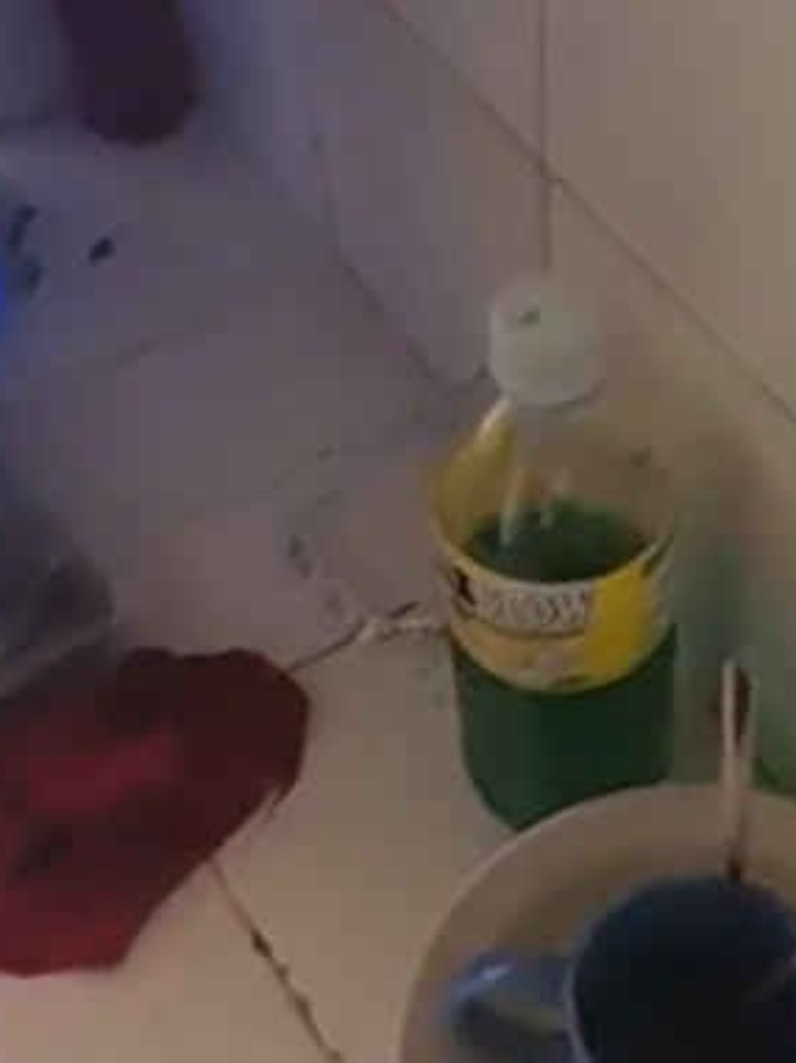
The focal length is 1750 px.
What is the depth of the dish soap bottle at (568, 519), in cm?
57.5
